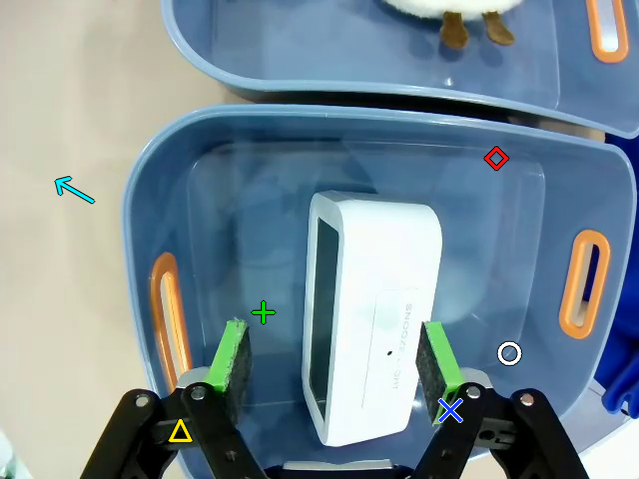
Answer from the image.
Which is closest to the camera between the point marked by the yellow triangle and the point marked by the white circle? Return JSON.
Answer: {"answer": "point marked by the yellow triangle"}
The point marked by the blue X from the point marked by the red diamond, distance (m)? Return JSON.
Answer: {"answer_m": 0.177}
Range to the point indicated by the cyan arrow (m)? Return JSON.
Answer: {"answer_m": 0.163}
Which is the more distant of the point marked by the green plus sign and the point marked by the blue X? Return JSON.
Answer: {"answer": "point marked by the green plus sign"}
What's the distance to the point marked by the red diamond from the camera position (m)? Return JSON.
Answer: {"answer_m": 0.209}
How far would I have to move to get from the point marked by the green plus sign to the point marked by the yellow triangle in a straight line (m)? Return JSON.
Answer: {"answer_m": 0.123}
